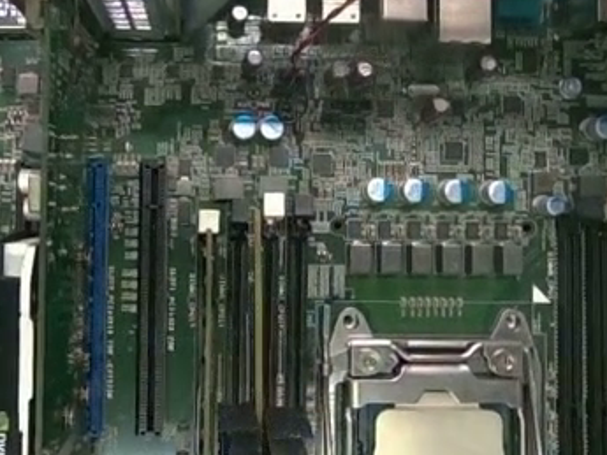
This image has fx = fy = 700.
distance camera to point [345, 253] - 245mm
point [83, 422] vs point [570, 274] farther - point [570, 274]
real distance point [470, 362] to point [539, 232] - 51mm
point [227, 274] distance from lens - 237mm
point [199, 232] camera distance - 223mm
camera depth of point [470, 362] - 248mm
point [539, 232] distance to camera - 255mm
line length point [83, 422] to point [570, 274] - 169mm
